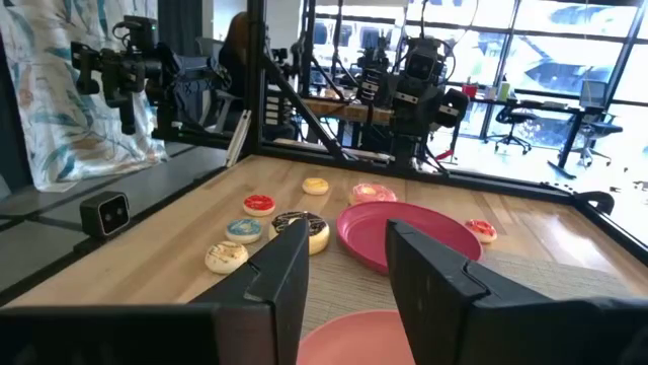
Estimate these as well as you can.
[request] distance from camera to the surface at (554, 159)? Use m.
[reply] Looks like 3.912 m.
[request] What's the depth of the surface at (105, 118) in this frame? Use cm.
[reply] About 272.2 cm from the camera.
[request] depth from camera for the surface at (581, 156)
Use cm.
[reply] It's roughly 382.8 cm from the lens.
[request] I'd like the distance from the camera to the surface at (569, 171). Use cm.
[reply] Its depth is about 359.6 cm.
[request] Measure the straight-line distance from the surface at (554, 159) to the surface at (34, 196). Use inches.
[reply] Best guess: 200.9 in.
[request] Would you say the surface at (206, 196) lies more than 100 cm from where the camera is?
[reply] No
